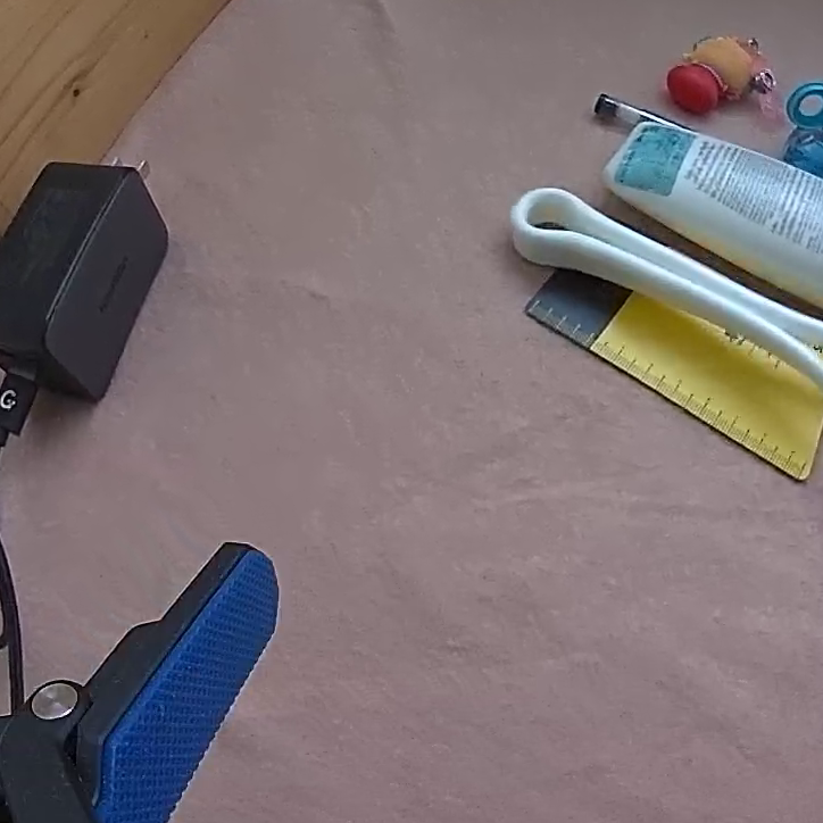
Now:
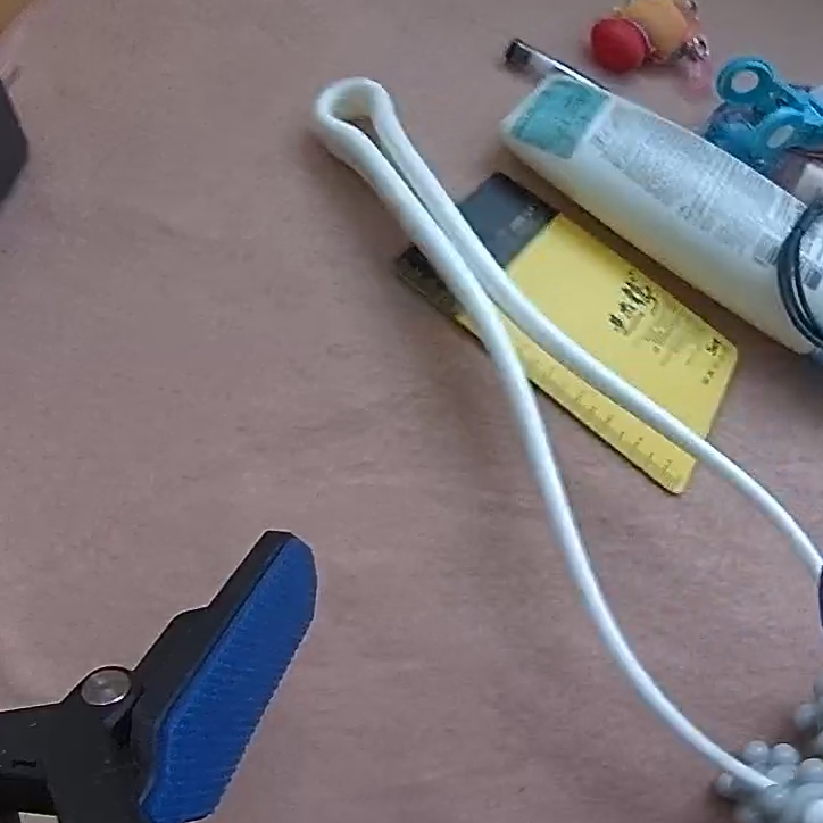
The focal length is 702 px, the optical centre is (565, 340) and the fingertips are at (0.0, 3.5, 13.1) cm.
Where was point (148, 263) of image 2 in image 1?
[302, 327]
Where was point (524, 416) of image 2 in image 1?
[662, 426]
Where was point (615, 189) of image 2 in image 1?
[713, 217]
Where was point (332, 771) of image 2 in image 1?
[517, 760]
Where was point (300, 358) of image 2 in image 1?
[455, 395]
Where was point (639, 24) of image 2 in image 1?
[709, 66]
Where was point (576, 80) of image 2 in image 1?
[663, 124]
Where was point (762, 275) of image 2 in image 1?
out of view
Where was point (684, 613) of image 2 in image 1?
[822, 587]
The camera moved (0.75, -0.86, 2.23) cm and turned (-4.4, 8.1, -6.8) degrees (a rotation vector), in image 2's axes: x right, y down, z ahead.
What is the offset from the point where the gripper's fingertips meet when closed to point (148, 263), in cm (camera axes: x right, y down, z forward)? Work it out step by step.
In image 1: (302, 327)
Lens distortion: too large to triangulate
Estimated depth ≈ 16.2 cm
Right of the camera ≈ -11.1 cm
Down from the camera ≈ -2.1 cm
From the fingertips = (right, down, depth) - fingertips = (-11.1, -2.1, 16.2) - (0.0, 3.5, 13.1) = (-11.1, -5.6, 3.1) cm
If I closed now, would that point be between the fingertips? no
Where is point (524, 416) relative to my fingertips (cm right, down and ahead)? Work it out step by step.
In image 1: (662, 426)
Lens distortion: small
Corrected for the turn = (662, 426) rotated by (4.4, -8.1, 6.8) degrees = (555, 376)
Disparity in y = 376 - 416 = -40 px
Pixels from centre = 376 - 340 = 36 px
Depth = (focal length · move down - pixels from centre · move ahead) / disparity = (702 · (-0.86) - 36 · 2.23) / (-40) = (-603.72 - 80.28) / (-40) = -684 / (-40) = 17.1 cm
Right of the camera = (x - centre x) · depth / focal length = (524 - 565) · 17.1 / 702 = -1.0 cm
Down from the camera = (y - centre y) · depth / focal length = (416 - 340) · 17.1 / 702 = 1.9 cm
From the fingertips = (right, down, depth) - fingertips = (-1.0, 1.9, 17.1) - (0.0, 3.5, 13.1) = (-1.0, -1.6, 4.0) cm
If I closed now, would that point be between the fingertips? no
